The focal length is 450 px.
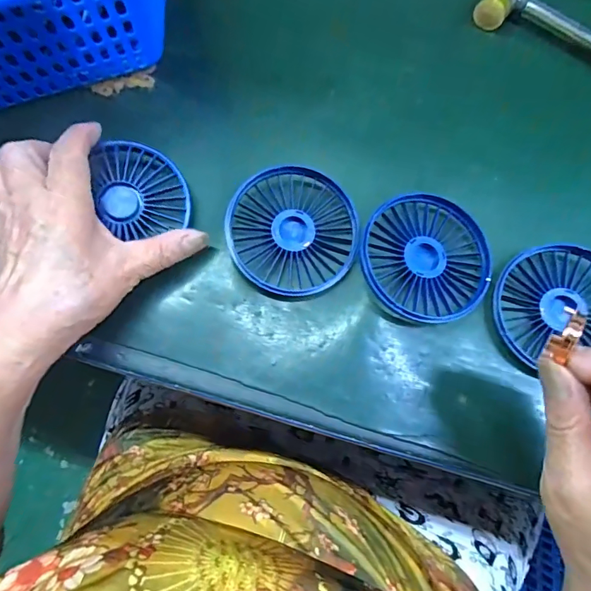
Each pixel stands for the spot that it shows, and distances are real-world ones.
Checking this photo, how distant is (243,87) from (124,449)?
0.355m

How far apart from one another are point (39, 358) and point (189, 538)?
0.403 ft

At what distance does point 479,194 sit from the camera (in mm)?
329

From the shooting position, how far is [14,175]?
26.0cm

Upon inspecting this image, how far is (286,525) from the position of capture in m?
0.287

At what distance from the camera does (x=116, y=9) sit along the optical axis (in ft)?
0.903

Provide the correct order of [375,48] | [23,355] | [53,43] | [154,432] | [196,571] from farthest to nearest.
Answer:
[154,432], [375,48], [53,43], [23,355], [196,571]

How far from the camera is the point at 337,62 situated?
35.4 centimetres

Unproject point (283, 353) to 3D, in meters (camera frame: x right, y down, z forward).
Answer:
(-0.008, 0.038, 0.291)

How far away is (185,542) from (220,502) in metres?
0.081

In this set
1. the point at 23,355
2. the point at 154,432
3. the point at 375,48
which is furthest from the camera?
the point at 154,432

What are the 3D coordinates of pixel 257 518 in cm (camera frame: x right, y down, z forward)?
(-2.5, 14.3, 28.7)

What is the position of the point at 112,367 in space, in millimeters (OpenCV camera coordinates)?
(-118, 47, 288)

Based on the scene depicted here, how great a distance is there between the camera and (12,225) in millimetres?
252

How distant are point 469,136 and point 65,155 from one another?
280 mm

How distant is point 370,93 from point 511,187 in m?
0.129

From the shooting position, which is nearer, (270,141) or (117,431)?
(270,141)

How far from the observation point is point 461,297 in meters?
0.296

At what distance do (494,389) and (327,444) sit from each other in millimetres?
271

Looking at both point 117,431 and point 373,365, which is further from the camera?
point 117,431

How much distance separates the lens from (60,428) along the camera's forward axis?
936mm

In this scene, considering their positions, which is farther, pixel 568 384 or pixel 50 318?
pixel 50 318

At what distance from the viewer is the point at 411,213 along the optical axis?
30.7 cm
